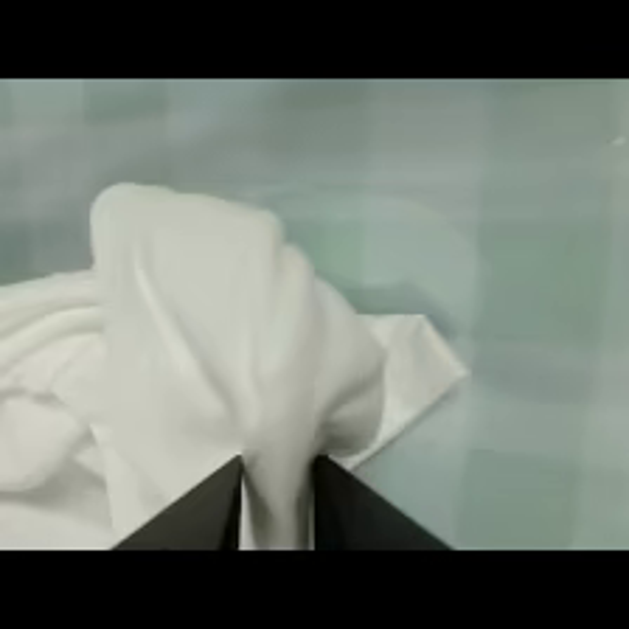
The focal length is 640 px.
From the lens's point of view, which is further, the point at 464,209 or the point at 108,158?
the point at 108,158

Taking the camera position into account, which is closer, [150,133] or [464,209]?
[464,209]

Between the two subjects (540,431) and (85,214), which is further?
(85,214)

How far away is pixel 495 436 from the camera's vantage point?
22.3cm

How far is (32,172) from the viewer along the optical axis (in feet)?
0.90

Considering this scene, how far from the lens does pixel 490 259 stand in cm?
20.9

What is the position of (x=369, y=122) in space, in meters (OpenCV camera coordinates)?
(0.032, -0.076, 0.214)

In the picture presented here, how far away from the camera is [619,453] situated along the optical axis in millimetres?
208

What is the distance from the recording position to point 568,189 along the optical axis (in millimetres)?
194

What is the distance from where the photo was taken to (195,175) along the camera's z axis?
24.5 centimetres

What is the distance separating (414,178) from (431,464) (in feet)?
0.34

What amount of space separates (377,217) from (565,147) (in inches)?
2.37

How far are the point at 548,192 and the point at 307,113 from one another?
0.08 m

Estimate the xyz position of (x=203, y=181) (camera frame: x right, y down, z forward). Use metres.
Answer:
(-0.026, -0.064, 0.244)

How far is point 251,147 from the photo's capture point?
0.23m

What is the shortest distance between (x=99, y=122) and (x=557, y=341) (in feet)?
0.62

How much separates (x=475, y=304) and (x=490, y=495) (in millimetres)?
69

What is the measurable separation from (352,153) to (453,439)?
4.18 inches

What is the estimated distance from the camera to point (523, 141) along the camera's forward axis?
0.20 meters

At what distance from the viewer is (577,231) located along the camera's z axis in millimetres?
196

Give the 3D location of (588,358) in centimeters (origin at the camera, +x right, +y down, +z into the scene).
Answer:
(10.0, 0.2, 20.4)
